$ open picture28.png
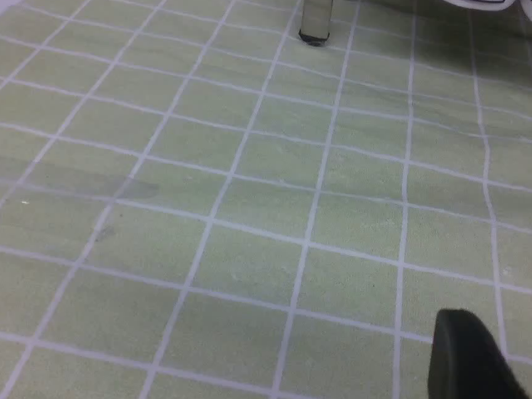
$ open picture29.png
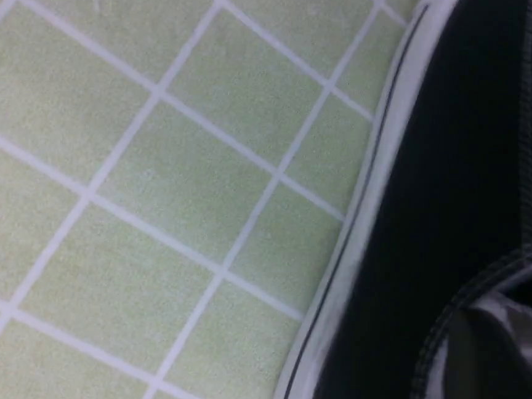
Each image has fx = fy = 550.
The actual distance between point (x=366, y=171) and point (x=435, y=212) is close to 0.05 m.
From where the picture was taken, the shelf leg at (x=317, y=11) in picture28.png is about 0.40 m away.
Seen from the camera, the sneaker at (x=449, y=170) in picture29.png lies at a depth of 0.16 m.
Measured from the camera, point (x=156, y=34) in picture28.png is 0.40 m away.
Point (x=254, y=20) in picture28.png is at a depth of 0.43 m.
